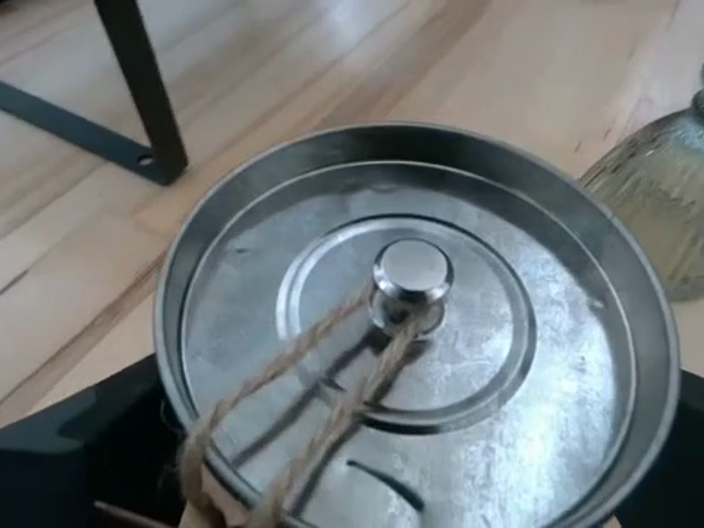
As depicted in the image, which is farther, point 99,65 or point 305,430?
point 99,65

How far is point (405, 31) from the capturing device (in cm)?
31.7

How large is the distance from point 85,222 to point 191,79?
11.4cm

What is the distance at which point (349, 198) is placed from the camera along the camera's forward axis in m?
0.103

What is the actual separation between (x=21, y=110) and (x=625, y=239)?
0.279 meters

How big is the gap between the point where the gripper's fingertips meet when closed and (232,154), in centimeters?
15.4

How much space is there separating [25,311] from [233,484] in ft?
0.485

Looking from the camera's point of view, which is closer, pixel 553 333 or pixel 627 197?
pixel 553 333

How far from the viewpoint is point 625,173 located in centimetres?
17.2

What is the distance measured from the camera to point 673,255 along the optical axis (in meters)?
0.171

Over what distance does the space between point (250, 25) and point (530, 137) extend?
0.195 meters

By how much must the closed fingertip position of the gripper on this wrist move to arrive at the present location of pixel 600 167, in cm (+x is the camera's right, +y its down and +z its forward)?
(8.8, -5.8, 7.6)

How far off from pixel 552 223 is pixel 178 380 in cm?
7.8

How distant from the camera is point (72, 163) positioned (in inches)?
8.66

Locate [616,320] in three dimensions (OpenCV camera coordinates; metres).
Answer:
(0.048, 0.010, 0.086)

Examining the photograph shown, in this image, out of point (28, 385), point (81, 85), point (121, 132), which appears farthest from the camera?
point (81, 85)

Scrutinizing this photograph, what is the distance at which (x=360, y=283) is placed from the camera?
0.089 metres

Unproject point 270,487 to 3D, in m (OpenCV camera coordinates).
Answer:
(-0.012, 0.032, 0.067)

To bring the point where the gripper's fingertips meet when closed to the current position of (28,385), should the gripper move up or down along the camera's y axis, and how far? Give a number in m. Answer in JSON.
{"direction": "down", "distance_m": 0.020}

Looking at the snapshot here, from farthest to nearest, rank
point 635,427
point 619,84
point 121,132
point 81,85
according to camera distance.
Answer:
point 619,84 → point 81,85 → point 121,132 → point 635,427

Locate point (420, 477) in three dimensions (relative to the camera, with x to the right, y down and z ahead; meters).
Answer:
(0.010, 0.032, 0.070)

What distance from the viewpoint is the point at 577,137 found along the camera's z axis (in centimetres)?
25.1

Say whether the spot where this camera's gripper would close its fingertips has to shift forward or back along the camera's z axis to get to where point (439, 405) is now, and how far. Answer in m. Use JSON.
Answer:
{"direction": "back", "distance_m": 0.034}

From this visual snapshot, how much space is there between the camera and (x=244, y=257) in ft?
0.308

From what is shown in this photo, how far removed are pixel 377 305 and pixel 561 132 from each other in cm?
21.6

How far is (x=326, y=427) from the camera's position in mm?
73
